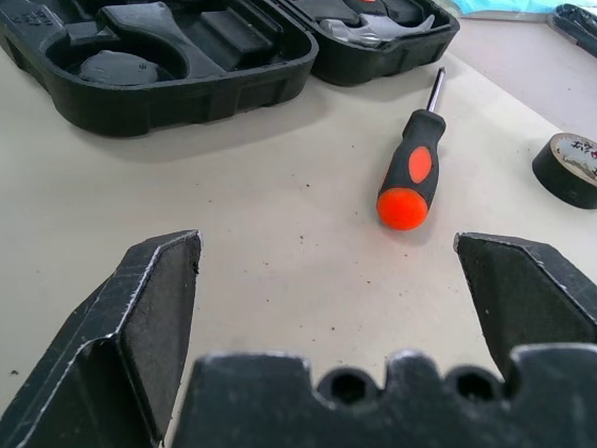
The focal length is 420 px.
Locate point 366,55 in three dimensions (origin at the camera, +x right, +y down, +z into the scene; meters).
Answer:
(0.041, -0.100, 0.250)

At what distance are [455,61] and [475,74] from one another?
0.068 feet

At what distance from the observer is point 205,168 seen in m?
0.19

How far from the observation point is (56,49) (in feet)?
0.61

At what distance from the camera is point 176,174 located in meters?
0.18

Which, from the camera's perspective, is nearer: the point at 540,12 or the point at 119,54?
the point at 119,54

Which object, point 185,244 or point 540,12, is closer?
point 185,244

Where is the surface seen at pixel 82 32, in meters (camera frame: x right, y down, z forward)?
(-0.100, -0.089, 0.197)

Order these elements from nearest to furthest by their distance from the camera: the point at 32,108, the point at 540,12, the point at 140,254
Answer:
1. the point at 140,254
2. the point at 32,108
3. the point at 540,12

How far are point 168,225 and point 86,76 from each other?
7.8 centimetres

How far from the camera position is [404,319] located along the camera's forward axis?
0.16 m

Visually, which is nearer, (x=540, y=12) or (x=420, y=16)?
(x=420, y=16)

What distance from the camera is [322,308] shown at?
15.5cm

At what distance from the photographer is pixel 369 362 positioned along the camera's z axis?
0.14 metres

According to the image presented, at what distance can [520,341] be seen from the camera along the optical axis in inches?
3.08

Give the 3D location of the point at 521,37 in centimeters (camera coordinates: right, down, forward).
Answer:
(22.6, -18.8, 42.3)

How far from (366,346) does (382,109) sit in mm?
160

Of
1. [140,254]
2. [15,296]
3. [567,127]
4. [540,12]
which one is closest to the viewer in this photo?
[140,254]

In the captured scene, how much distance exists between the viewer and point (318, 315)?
0.500 ft

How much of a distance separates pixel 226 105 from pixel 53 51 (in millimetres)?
77

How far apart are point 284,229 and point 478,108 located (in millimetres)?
193

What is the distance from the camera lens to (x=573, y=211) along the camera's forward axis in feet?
0.78

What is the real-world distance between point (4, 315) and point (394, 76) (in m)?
0.26
